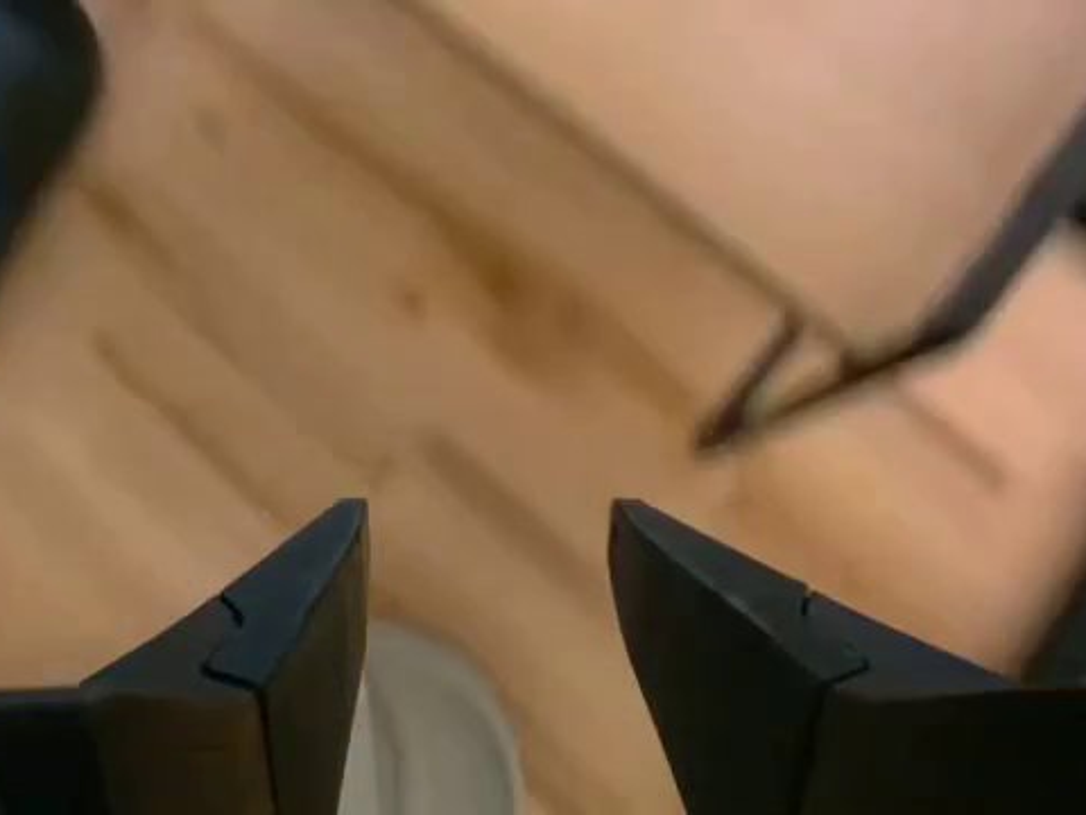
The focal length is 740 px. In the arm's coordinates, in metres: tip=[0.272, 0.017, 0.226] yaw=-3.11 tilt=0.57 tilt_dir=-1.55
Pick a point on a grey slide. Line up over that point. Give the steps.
Grey slide: at (431, 725)
Where the gripper would land: (456, 559)
Error right in the image ≈ -0.012 m
Error up in the image ≈ -0.074 m
Image right, in the arm's axes = (cos(yaw), sin(yaw)) = (cos(-3.11), sin(-3.11)) = (-1.000, -0.032)
Image up, in the arm's axes = (-sin(yaw), cos(yaw)) = (0.032, -1.000)
Move = error right × image right + error up × image up = -0.012 × (-1.000, -0.032) + (-0.074) × (0.032, -1.000) = (0.010, 0.074) m
New position = tip + move = (0.272, 0.017) + (0.010, 0.074) = (0.282, 0.091) m
Distance to move = √(0.010² + 0.074²) = 0.075 m
Lined up before the move (within 0.02 m)? 0.075 ≥ 0.02, so no
